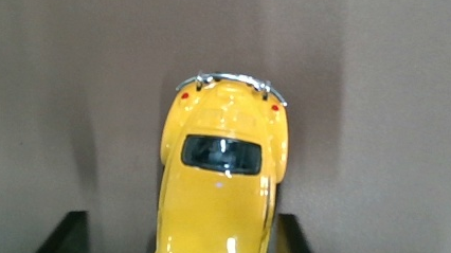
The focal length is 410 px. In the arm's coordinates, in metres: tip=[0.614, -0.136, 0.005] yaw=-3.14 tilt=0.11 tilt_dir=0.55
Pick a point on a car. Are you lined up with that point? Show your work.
Car: pixel (215, 239)
Spot straight below the gripper: (185, 230)
Gap right in the image: about 0.014 m
Gap up in the image: about 0.013 m (measured in the arm's xy plane; from this camera angle, the point appears below the landing spot)
Image right, in the arm's axes = (cos(yaw), sin(yaw)) = (cos(-3.14), sin(-3.14)) = (-1.000, -0.002)
Image up, in the arm's axes = (-sin(yaw), cos(yaw)) = (0.002, -1.000)
Move = gap right * image right + gap up * image up = 0.014 * (-1.000, -0.002) + 0.013 * (0.002, -1.000) = (-0.014, -0.013) m
Goal = tip + move = (0.614, -0.136) + (-0.014, -0.013) = (0.600, -0.149) m
Distance to move = sqrt((-0.014)^2 + (-0.013)^2) = 0.019 m
Lined up (within 0.02 m)? 0.019 < 0.02, so yes
